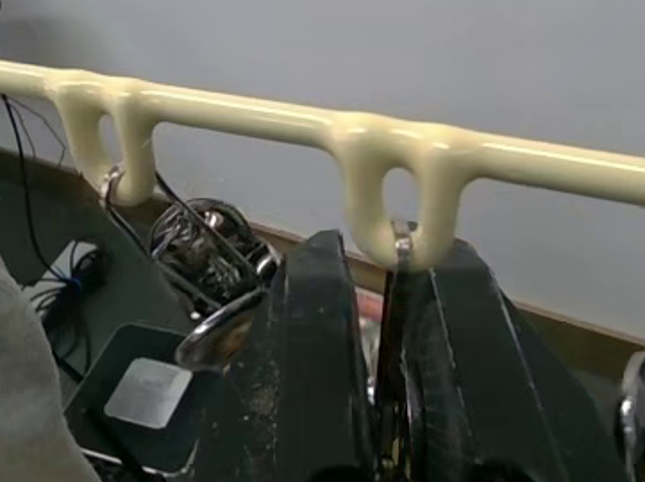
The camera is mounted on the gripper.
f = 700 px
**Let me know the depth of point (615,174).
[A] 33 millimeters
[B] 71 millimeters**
[B] 71 millimeters

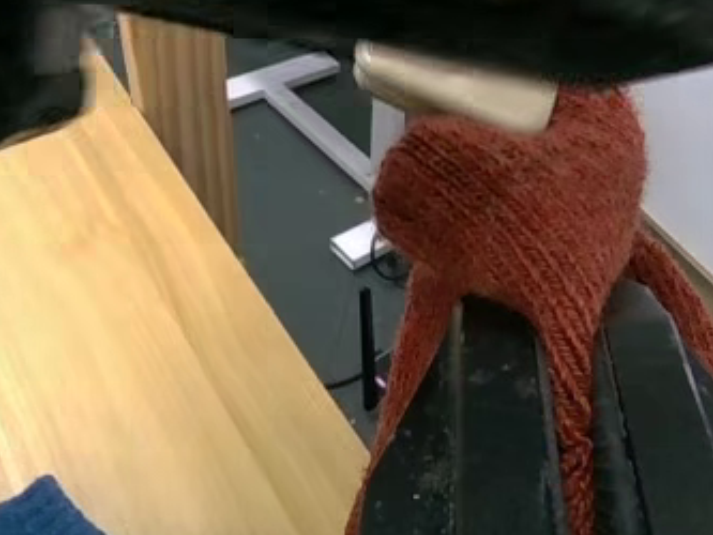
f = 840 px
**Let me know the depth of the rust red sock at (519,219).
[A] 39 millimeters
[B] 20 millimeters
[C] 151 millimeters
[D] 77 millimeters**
[D] 77 millimeters

